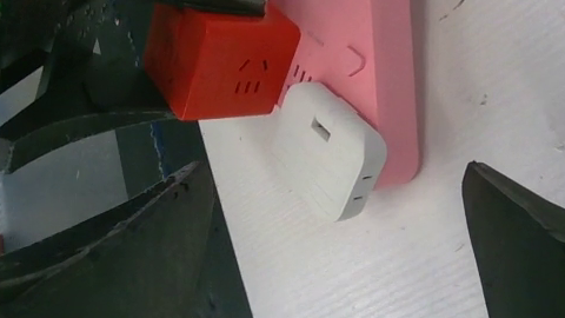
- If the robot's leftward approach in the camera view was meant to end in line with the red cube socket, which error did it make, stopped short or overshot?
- Stopped short
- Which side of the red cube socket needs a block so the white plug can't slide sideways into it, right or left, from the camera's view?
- Right
